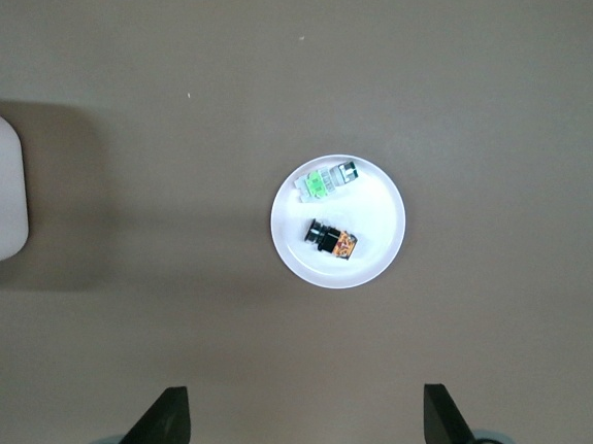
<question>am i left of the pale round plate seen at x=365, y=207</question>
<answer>yes</answer>
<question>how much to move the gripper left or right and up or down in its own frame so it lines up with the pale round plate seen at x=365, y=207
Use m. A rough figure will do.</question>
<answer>0.06 meters to the right, 0.07 meters up</answer>
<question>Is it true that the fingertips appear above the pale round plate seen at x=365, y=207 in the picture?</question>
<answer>no</answer>
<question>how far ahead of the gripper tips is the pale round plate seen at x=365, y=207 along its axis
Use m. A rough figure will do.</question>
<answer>0.40 meters</answer>
